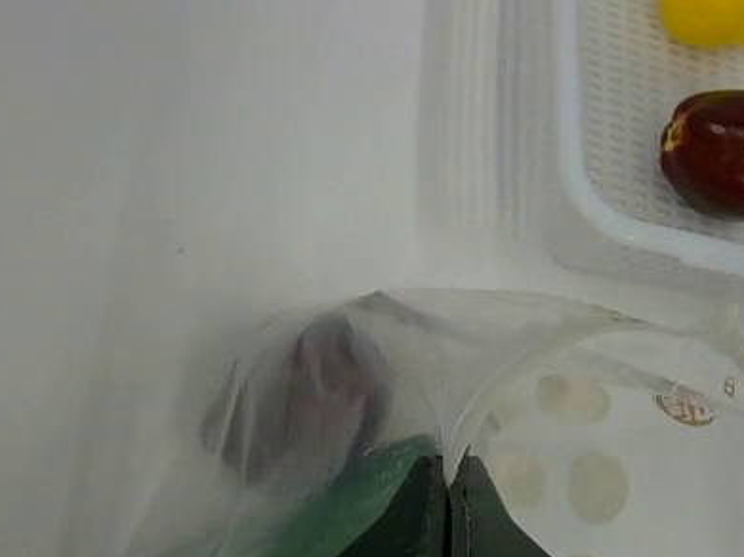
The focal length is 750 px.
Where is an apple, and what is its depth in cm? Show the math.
Pixel: (737, 149)
Edge pixels: (738, 90), (738, 220)
Size in pixels = 220 - 90 = 130 px
Physical size ≈ 7.5 cm
Depth = focal length * physical size / size in pixels = 750 * 7.5 / 130 = 43.3 cm
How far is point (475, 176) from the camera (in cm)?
45.1
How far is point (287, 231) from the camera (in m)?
0.41
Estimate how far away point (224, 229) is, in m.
0.40
